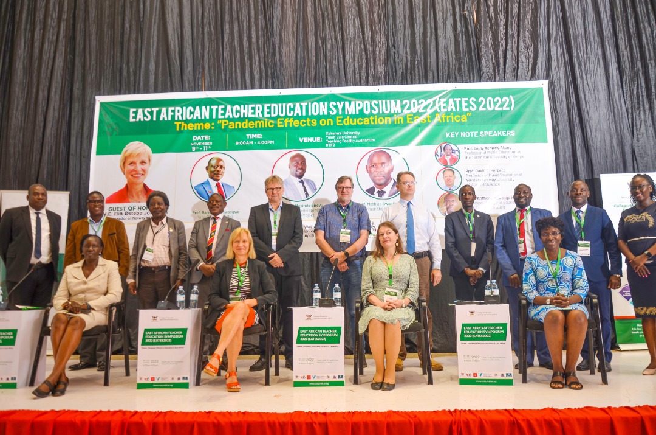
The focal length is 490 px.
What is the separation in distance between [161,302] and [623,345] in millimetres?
4619

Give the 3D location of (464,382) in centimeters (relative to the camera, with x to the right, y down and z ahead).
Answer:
(98, 118, 350)

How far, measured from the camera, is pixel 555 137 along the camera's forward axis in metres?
5.38

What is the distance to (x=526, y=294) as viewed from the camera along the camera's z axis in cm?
372

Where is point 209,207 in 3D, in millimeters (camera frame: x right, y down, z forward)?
(-1126, -93, 4633)

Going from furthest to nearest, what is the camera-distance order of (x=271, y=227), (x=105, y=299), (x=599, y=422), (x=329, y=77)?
1. (x=329, y=77)
2. (x=271, y=227)
3. (x=105, y=299)
4. (x=599, y=422)

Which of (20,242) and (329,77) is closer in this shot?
(20,242)

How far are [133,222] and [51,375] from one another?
208cm

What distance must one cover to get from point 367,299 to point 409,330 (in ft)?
1.28

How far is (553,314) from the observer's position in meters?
3.45

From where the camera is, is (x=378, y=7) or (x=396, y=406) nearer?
(x=396, y=406)

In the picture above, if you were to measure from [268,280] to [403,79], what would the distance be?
9.69 feet

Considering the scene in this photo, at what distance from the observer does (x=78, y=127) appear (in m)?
5.64

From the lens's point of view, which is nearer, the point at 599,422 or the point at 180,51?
the point at 599,422

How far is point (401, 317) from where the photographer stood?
3.53m

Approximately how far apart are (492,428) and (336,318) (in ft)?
4.33

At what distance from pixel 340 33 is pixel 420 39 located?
0.92m

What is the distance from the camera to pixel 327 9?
5668 mm

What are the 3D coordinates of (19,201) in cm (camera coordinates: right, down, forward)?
(-333, -17, 525)

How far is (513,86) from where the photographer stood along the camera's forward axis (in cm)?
521

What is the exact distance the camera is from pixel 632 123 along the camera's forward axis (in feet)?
18.1

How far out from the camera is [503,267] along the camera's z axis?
14.3 ft

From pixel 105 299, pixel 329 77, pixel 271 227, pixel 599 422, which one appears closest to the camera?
pixel 599 422
